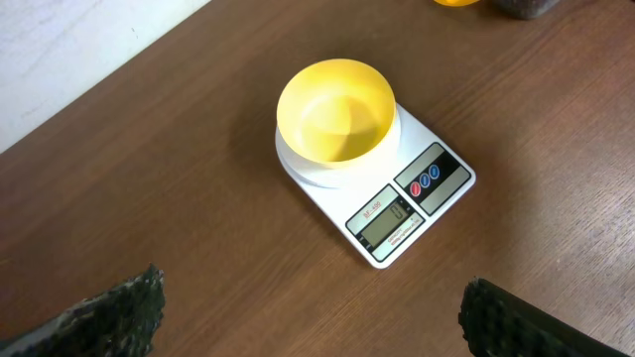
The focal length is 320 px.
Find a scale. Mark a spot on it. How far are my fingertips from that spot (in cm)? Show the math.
Where the fingertips would meet: pixel (314, 293), depth: about 9.5 cm
Scale: pixel (382, 198), depth: about 34.8 cm
Forward = object depth - fingertip depth = 34.8 - 9.5 = 25.3 cm
Right of the fingertips: about 7.1 cm
Down from the fingertips: about -1.2 cm
Straight-line distance = sqrt(forward^2 + right^2 + down^2) = sqrt(25.3^2 + 7.1^2 + (-1.2)^2) = 26.3 cm
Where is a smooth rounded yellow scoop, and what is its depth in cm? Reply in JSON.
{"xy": [335, 104], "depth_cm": 37.2}
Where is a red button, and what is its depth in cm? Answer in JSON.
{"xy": [415, 187], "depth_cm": 35.0}
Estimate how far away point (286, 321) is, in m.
0.340
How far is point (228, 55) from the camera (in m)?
0.478
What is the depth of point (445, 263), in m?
0.338
